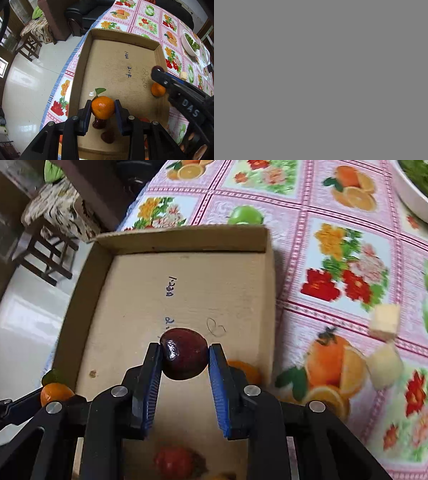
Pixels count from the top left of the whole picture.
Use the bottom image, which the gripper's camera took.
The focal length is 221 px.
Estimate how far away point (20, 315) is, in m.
1.803
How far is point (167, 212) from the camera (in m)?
0.287
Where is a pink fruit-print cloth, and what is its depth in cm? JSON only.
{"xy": [302, 197], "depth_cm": 21.9}
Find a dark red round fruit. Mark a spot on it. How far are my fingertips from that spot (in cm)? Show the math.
Where the fingertips would meet: pixel (185, 353), depth ≈ 12.9 cm
Dark red round fruit: pixel (184, 356), depth ≈ 11.7 cm
Forward = object depth - fingertip depth = 11.7 - 12.9 = -1.2 cm
Right of the fingertips ≈ -0.1 cm
Down from the fingertips ≈ -0.2 cm
Total distance = √(forward² + right² + down²) = √((-1.2)² + (-0.1)² + (-0.2)²) = 1.2 cm
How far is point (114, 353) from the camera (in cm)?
22.0
